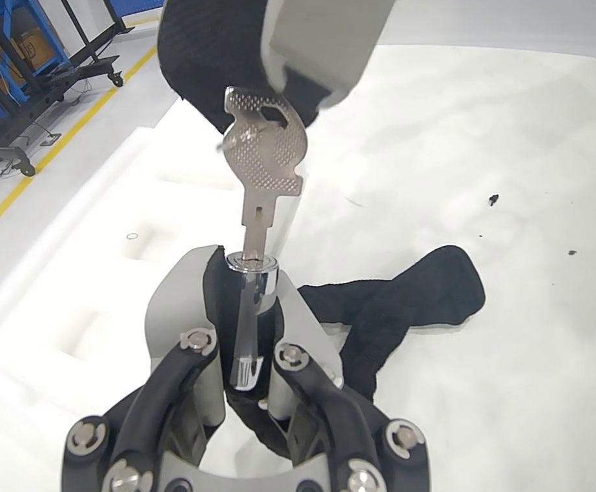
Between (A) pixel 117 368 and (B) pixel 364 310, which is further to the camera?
(B) pixel 364 310

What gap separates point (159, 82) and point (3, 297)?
7.458 ft

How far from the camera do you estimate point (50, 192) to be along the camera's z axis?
1427 millimetres

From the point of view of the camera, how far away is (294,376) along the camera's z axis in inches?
3.03

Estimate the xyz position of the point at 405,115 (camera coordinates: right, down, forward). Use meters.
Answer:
(0.127, -0.155, 0.405)

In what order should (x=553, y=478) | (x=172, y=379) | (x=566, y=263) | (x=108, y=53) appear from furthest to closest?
(x=108, y=53), (x=566, y=263), (x=553, y=478), (x=172, y=379)

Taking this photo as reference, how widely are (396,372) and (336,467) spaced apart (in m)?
0.17

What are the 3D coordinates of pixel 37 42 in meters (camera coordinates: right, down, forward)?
(-2.024, -1.633, 2.158)

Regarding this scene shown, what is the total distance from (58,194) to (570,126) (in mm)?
1826

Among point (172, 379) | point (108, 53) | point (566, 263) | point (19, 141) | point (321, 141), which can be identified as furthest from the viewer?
point (108, 53)

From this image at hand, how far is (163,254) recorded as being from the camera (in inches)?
9.91

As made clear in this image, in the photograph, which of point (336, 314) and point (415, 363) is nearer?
point (415, 363)

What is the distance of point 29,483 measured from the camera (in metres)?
0.16

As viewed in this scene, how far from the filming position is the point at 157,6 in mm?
2810

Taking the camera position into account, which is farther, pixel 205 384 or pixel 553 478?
pixel 553 478

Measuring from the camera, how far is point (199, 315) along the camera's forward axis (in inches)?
3.40

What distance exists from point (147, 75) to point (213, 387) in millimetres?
2663

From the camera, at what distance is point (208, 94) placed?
8.8cm

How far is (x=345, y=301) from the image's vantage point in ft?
0.79

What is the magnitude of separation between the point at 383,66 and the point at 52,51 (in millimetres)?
3115

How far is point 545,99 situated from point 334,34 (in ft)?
1.50

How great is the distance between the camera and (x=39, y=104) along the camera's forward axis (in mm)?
1809

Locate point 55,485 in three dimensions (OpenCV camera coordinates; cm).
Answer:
(-16.1, 16.1, 16.2)
